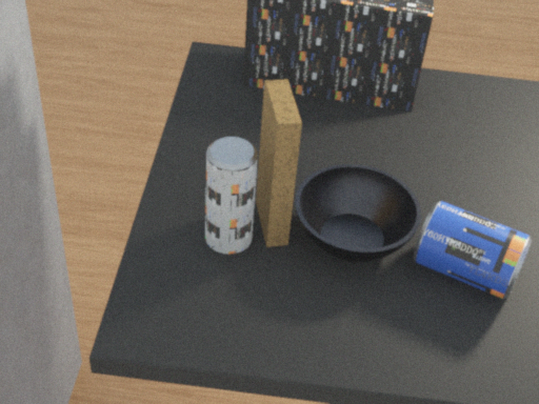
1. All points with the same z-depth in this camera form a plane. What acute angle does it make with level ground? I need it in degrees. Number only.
47
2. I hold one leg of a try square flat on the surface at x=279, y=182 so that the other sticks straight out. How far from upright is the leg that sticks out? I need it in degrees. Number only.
90
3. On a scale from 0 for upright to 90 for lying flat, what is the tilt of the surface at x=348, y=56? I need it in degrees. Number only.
0
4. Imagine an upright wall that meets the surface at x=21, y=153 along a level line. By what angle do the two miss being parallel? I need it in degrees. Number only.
0
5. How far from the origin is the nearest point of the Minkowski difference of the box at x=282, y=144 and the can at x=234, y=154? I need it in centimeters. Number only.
1.5
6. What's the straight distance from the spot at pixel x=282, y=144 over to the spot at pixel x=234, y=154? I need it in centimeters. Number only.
5.2
